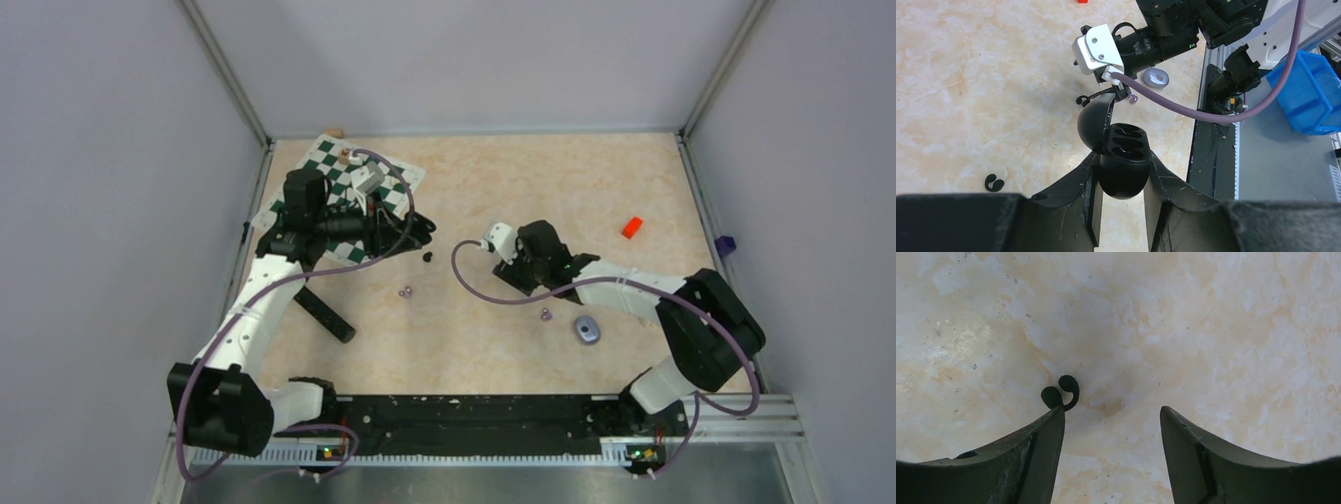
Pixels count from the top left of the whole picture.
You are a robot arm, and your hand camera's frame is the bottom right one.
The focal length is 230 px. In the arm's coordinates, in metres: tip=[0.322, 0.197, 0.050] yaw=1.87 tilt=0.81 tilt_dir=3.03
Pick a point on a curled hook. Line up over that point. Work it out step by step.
Curled hook: pixel (1057, 394)
Going straight down, the gripper lands at: (1097, 400)
Offset right in the picture ≈ -0.031 m
Offset up in the picture ≈ 0.006 m
Picture right, in the arm's axes = (cos(yaw), sin(yaw)) = (cos(1.87), sin(1.87)) = (-0.295, 0.956)
Picture up, in the arm's axes = (-sin(yaw), cos(yaw)) = (-0.956, -0.295)
Move = offset right × picture right + offset up × picture up = -0.031 × (-0.295, 0.956) + 0.006 × (-0.956, -0.295) = (0.003, -0.031) m
Target = tip + move = (0.322, 0.197) + (0.003, -0.031) = (0.325, 0.166) m
Distance to move = √(0.003² + (-0.031)²) = 0.031 m
Already lined up (within 0.02 m)? 0.031 ≥ 0.02, so no
